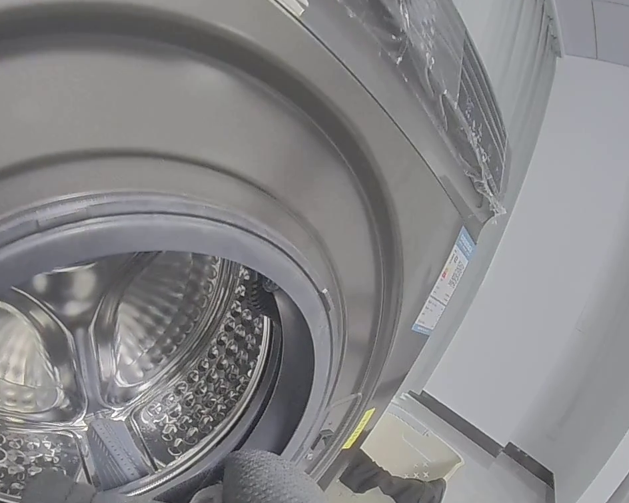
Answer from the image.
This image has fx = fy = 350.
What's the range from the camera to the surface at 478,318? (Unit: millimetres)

roughly 2333 millimetres

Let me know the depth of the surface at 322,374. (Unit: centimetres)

roughly 27 centimetres

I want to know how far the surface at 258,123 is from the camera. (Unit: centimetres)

roughly 16 centimetres

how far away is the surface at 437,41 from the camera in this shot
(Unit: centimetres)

roughly 21 centimetres

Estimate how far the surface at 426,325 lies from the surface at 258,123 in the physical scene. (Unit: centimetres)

roughly 29 centimetres

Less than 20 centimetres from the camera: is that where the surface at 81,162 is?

yes

